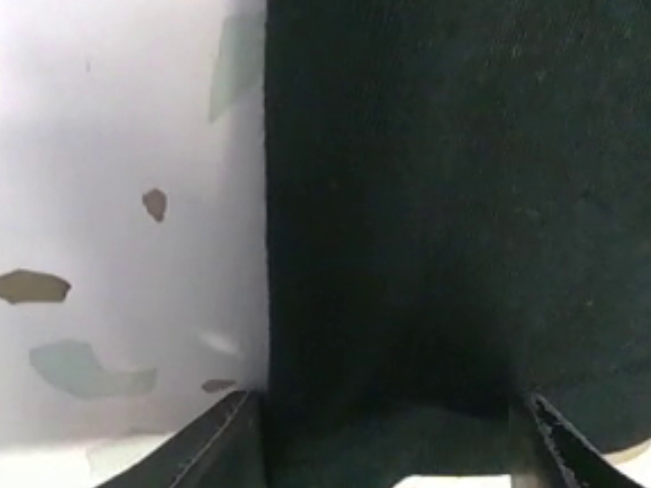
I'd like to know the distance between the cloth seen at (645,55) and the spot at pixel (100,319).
From the cloth seen at (645,55) to the spot at pixel (100,319) it is 8.4 cm.
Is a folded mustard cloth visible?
No
